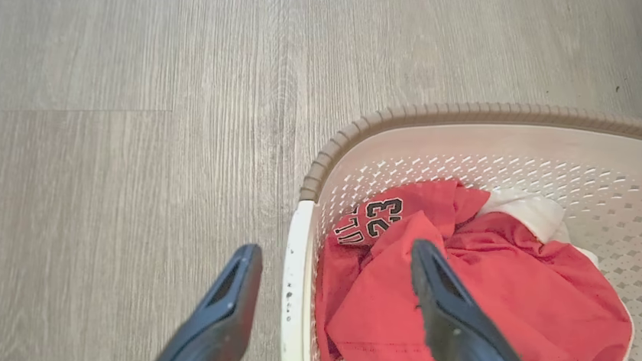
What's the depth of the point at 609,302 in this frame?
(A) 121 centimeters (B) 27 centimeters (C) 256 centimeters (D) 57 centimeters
(B) 27 centimeters
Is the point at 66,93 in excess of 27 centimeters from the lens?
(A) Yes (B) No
(A) Yes
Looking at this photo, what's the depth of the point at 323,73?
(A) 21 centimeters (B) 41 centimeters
(B) 41 centimeters
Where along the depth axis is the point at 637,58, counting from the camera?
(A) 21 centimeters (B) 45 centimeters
(B) 45 centimeters
